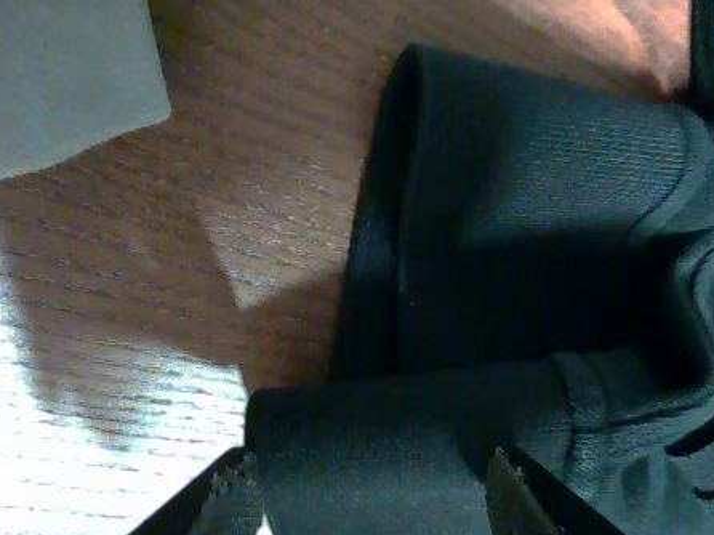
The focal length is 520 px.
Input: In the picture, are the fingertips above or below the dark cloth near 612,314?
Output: Below.
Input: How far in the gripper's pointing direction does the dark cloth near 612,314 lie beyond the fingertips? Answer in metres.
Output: Approximately 0.039 m.
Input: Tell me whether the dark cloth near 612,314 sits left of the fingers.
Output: Nope.
